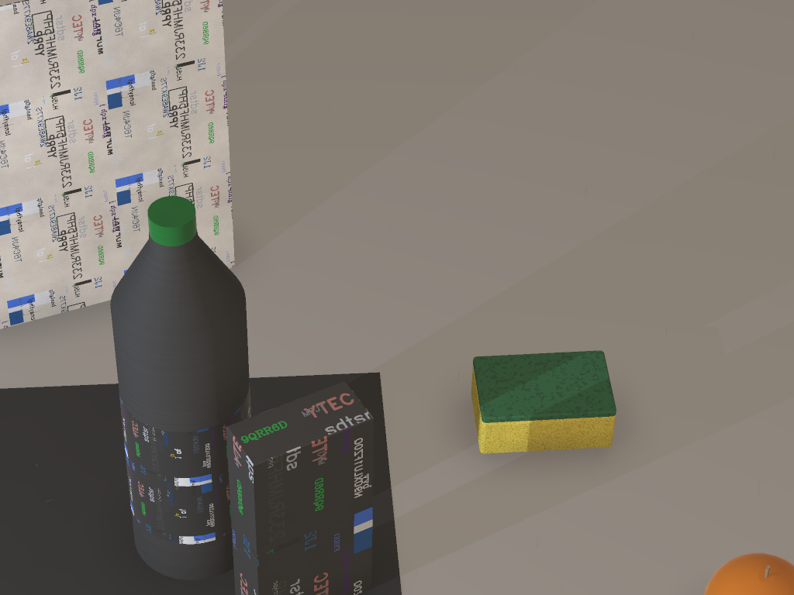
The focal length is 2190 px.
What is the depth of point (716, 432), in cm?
166.7
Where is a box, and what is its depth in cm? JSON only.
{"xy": [303, 496], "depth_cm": 144.4}
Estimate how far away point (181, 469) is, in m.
1.47
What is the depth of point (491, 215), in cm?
184.2
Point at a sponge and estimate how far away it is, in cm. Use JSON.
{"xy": [543, 401], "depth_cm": 163.1}
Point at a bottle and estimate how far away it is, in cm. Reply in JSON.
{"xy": [180, 393], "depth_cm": 142.2}
